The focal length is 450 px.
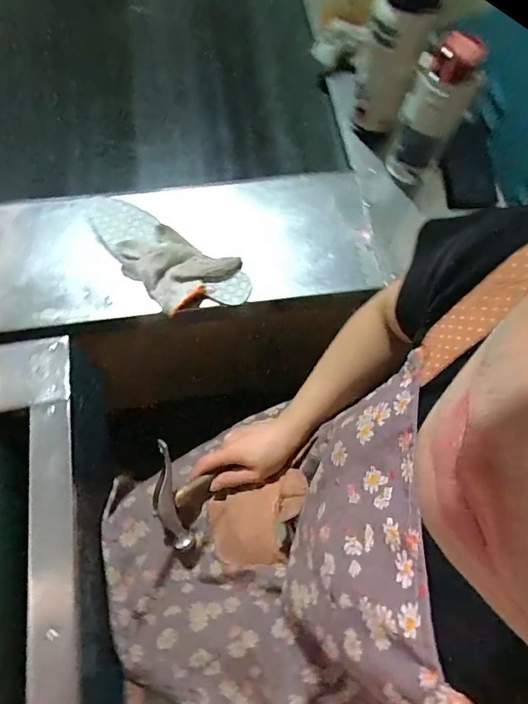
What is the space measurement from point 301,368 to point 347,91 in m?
0.444

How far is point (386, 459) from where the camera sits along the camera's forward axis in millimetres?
328

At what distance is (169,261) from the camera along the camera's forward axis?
0.597m

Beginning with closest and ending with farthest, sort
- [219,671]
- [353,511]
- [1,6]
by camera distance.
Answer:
[353,511], [219,671], [1,6]

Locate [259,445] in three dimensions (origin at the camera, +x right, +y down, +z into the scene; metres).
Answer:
(-0.005, 0.116, 0.558)

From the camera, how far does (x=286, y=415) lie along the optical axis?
0.566 meters

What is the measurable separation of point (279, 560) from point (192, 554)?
0.377ft

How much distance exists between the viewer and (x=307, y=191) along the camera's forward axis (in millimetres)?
676

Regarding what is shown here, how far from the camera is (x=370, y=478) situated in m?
0.344

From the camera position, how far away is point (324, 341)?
635 mm

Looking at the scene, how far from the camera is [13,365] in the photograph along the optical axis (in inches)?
21.69

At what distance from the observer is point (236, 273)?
2.042 ft

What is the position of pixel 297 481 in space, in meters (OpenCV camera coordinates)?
(0.038, 0.145, 0.502)

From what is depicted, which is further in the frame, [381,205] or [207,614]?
[381,205]

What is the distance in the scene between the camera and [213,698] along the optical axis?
514mm

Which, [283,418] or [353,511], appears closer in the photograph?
[353,511]

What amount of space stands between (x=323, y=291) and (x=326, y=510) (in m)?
0.342

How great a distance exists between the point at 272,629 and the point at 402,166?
65.3cm

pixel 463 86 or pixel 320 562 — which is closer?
pixel 320 562

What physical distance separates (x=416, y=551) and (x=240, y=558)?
1.063 ft

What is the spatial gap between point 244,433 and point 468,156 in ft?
1.682

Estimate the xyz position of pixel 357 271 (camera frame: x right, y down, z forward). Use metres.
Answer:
(0.134, -0.115, 0.641)

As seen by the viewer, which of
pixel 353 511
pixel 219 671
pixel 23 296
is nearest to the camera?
pixel 353 511
